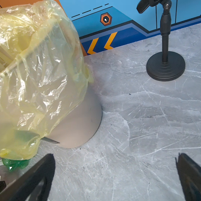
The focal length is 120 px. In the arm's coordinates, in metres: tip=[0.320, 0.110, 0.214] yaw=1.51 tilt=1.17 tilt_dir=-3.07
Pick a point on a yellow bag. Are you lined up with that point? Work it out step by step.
Yellow bag: at (19, 77)
Going straight down, the gripper lands at: (144, 182)
Gap right in the picture ~ -0.098 m
Gap up in the picture ~ 0.075 m
Picture right, in the arm's axes = (cos(yaw), sin(yaw)) = (cos(1.51), sin(1.51)) = (0.061, 0.998)
Picture up, in the arm's axes = (-sin(yaw), cos(yaw)) = (-0.998, 0.061)
Move = gap right * picture right + gap up * picture up = -0.098 * (0.061, 0.998) + 0.075 * (-0.998, 0.061) = (-0.081, -0.093) m
New position = tip + move = (0.320, 0.110) + (-0.081, -0.093) = (0.239, 0.017) m
Distance to move = sqrt((-0.081)**2 + (-0.093)**2) = 0.123 m
Lined up (within 0.02 m)? 0.123 >= 0.02, so no
